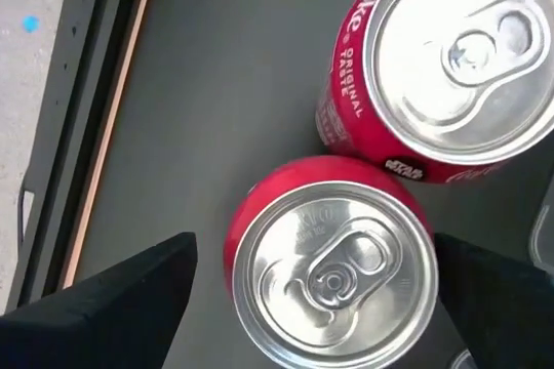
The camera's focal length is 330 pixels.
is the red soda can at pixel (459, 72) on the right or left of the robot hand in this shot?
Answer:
Right
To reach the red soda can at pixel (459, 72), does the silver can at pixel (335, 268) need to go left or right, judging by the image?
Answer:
Right
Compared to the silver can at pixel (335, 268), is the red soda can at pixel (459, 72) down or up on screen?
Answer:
Up
